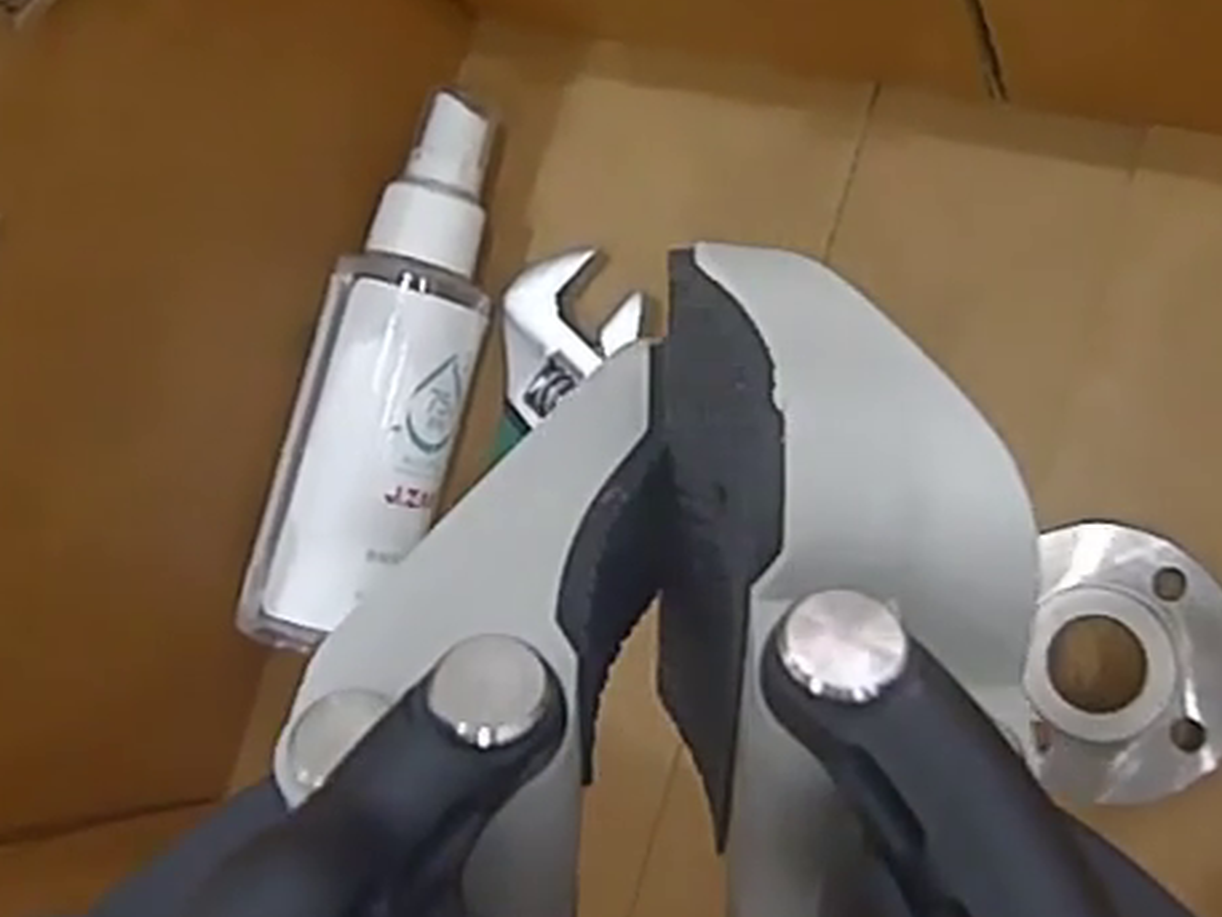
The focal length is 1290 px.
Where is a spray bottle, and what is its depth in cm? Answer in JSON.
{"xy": [383, 410], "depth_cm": 29.0}
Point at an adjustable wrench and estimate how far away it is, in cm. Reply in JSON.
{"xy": [557, 327], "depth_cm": 30.5}
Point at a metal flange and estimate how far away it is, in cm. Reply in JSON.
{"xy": [1132, 661], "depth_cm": 25.4}
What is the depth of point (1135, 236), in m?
0.275
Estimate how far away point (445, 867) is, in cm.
8.2
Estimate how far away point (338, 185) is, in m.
0.300
